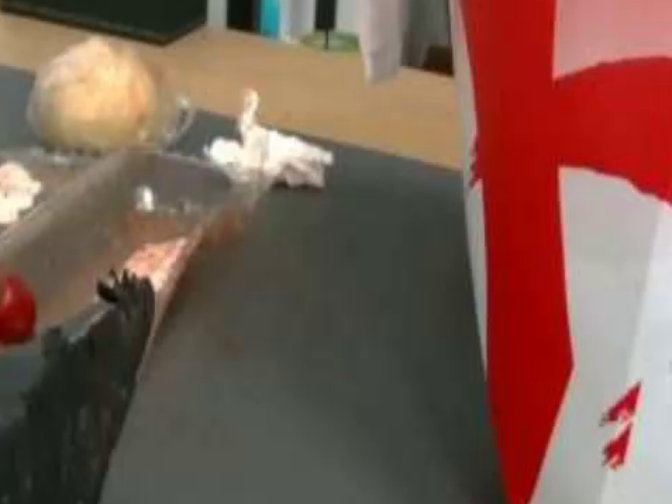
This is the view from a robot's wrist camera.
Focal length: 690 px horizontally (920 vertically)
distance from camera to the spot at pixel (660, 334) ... 19.0 cm
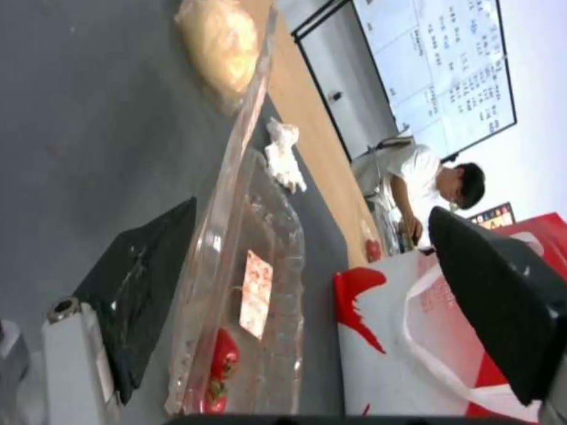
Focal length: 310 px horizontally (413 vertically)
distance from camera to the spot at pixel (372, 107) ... 317.5 cm
